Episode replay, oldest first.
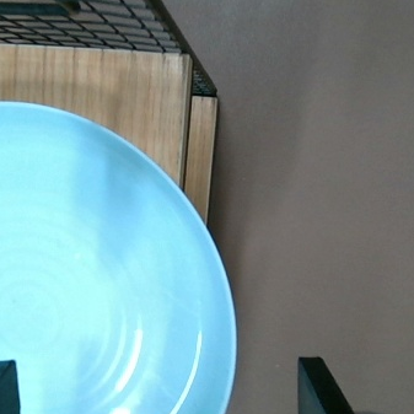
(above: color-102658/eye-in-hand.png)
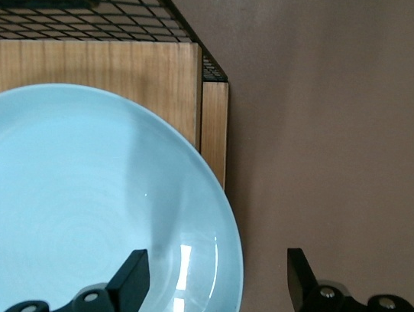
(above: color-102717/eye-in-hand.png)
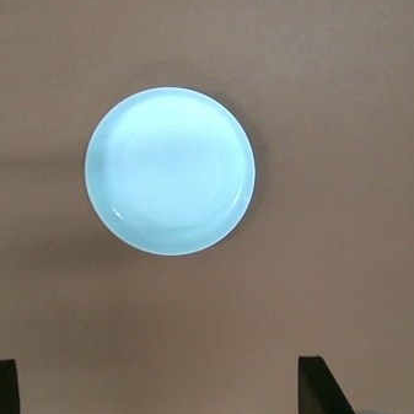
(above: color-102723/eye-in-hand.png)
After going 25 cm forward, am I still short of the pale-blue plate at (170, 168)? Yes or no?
yes
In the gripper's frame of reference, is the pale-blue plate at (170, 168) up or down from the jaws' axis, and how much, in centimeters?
up: 4.5 cm
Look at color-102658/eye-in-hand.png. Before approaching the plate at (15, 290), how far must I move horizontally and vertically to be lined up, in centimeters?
left: 6.4 cm, then up: 1.3 cm
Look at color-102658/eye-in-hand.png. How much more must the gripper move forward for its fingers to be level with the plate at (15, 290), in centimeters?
4.2 cm
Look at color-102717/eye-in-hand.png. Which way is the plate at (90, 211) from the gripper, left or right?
left
